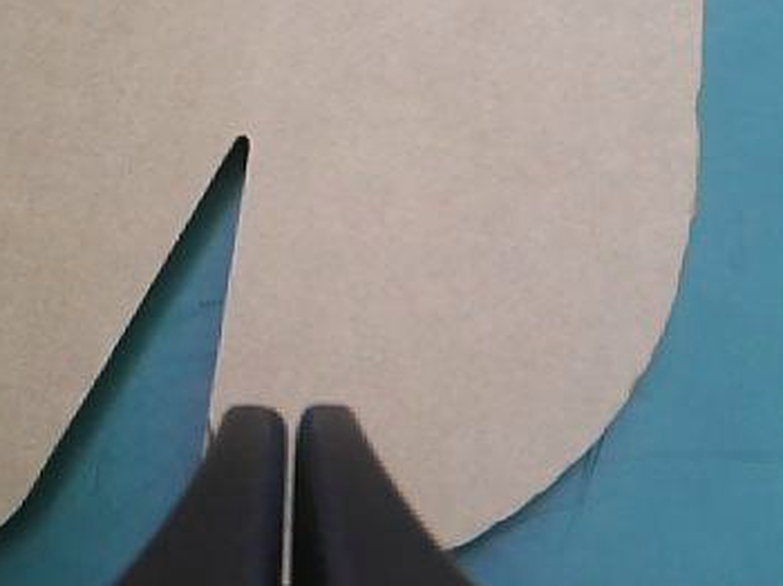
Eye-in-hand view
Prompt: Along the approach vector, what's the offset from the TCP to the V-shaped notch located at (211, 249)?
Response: 118 millimetres

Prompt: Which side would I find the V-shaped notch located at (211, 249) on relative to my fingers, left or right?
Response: left

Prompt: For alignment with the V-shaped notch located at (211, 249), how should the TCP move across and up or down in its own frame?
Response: 16 millimetres to the left / 23 millimetres down

